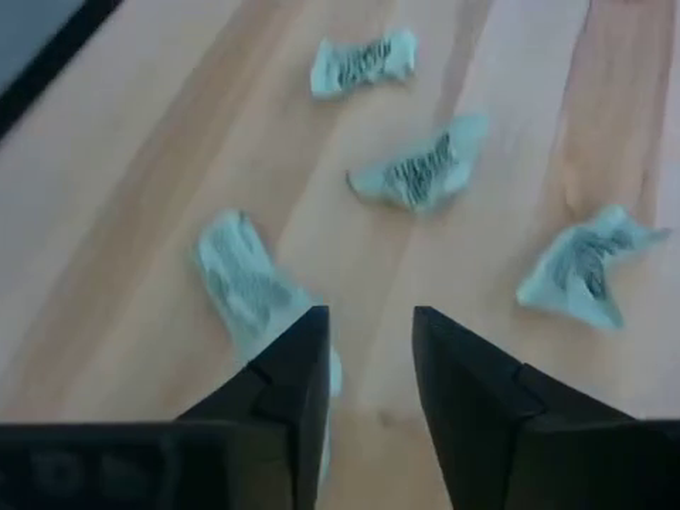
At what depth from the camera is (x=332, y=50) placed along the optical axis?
0.715 feet

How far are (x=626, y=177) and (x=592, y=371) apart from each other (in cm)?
8.3

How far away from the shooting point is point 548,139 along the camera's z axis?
0.639 ft

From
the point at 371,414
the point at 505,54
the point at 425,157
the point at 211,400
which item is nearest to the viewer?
the point at 211,400

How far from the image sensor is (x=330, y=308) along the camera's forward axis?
0.544ft

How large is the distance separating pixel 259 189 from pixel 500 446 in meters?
0.145

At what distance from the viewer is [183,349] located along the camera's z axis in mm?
161

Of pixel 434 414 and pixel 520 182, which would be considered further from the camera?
pixel 520 182

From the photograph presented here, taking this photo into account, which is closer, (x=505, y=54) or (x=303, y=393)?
(x=303, y=393)

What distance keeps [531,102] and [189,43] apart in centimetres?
16.7

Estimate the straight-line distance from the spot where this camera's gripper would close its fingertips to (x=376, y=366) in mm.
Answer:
51

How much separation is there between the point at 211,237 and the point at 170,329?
0.119 feet

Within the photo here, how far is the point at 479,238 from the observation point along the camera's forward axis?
17.6 centimetres

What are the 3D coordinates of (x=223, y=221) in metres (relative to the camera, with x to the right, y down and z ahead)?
(-0.045, -0.013, 0.176)

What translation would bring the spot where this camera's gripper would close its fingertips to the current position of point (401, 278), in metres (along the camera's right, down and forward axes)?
(0.012, -0.009, 0.061)

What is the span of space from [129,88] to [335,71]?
0.098 meters

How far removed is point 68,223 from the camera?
18.5cm

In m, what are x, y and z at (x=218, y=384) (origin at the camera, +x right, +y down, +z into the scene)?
(-0.041, 0.044, 0.155)

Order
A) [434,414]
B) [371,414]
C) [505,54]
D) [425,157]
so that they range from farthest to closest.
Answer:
[505,54] → [425,157] → [371,414] → [434,414]

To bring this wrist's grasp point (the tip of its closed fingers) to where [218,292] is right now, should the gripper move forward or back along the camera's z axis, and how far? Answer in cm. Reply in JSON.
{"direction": "forward", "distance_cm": 5.4}

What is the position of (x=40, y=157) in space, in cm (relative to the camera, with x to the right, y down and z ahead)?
(-13.2, -4.3, 20.1)

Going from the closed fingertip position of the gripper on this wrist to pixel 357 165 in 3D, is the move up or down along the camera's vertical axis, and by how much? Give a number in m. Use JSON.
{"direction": "up", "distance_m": 0.055}

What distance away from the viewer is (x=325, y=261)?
17.4cm

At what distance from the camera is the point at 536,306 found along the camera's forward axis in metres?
0.163

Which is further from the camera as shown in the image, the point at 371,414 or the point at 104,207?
the point at 104,207

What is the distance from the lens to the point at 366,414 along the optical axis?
150mm

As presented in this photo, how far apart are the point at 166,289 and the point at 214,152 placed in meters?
0.064
